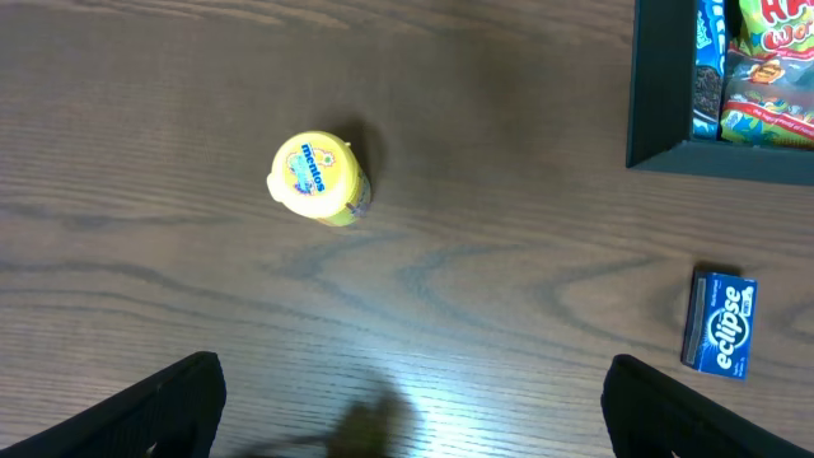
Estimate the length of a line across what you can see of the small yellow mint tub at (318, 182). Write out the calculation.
Real size ≈ 5.4 cm
Edge pixels: (308, 216), (338, 137)
Apparent size = √((338 - 308)² + (216 - 137)²) = 85 px
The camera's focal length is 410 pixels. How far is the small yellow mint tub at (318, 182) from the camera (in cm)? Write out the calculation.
Depth = focal length × real size / apparent size = 410 × 5.4 / 85 = 26.0 cm
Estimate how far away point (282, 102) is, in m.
0.364
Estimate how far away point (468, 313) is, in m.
0.341
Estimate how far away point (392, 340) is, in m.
0.341
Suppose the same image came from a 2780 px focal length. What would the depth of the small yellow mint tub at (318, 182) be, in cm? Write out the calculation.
Depth = focal length × real size / apparent size = 2780 × 5.4 / 85 = 176.6 cm
